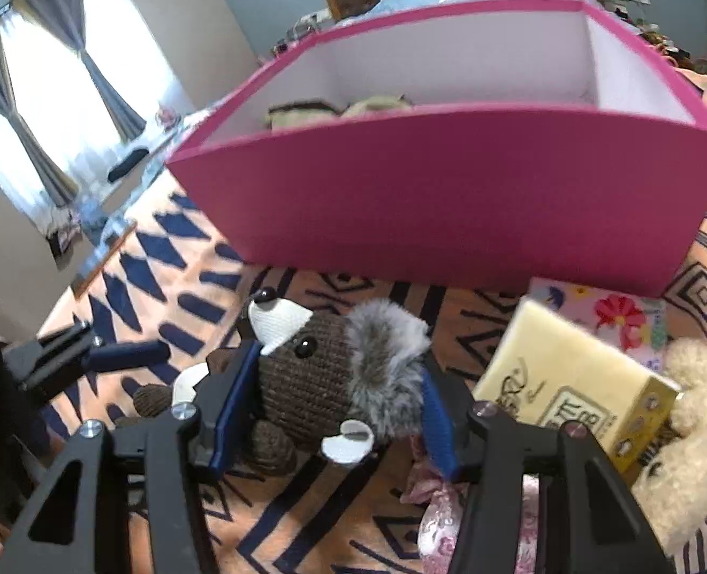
How much distance lies between point (333, 4) and the plush raccoon @ (324, 379), point to point? Roughly is fine. Reply in plain English. Answer "skip" if you can't see it.
It comes to 2422 mm.
Find the bed and give the pixel. Answer "skip" if you can't see it.
(291, 544)
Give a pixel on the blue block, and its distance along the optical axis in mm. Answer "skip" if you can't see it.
skip
The pink box @ (452, 186) is less than 90 mm from camera, true? Answer "skip" if you can't see it.
no
